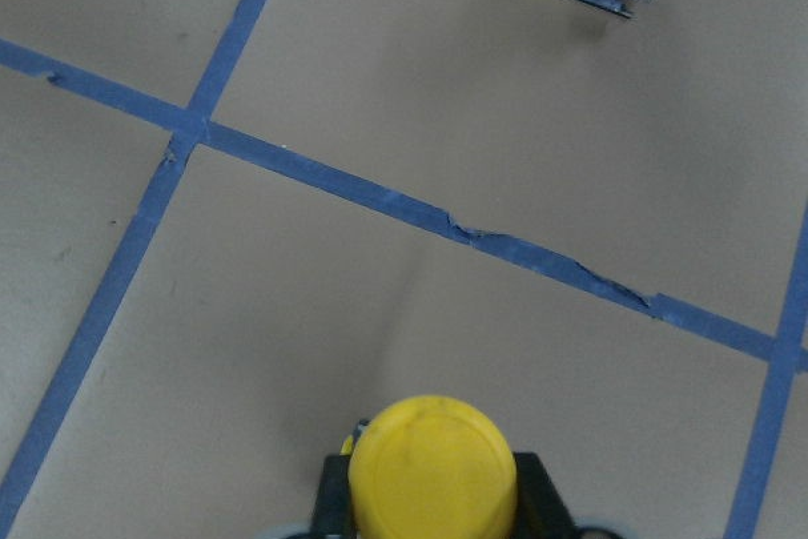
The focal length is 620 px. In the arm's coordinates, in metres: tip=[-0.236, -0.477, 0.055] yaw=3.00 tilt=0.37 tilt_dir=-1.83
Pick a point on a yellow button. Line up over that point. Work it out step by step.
Yellow button: pixel (430, 463)
Going straight down, the gripper lands at: (430, 493)
Gap right in the image ≈ -0.001 m
Gap up in the image ≈ 0.008 m
Image right, in the arm's axes = (cos(yaw), sin(yaw)) = (cos(3.00), sin(3.00)) = (-0.990, 0.141)
Image up, in the arm's axes = (-sin(yaw), cos(yaw)) = (-0.141, -0.990)
Move = gap right * image right + gap up * image up = -0.001 * (-0.990, 0.141) + 0.008 * (-0.141, -0.990) = (0.000, -0.008) m
New position = tip + move = (-0.236, -0.477) + (0.000, -0.008) = (-0.236, -0.485) m
Distance to move = sqrt(0.000^2 + (-0.008)^2) = 0.008 m
Lined up before moving (within 0.02 m)? 0.008 < 0.02, so yes
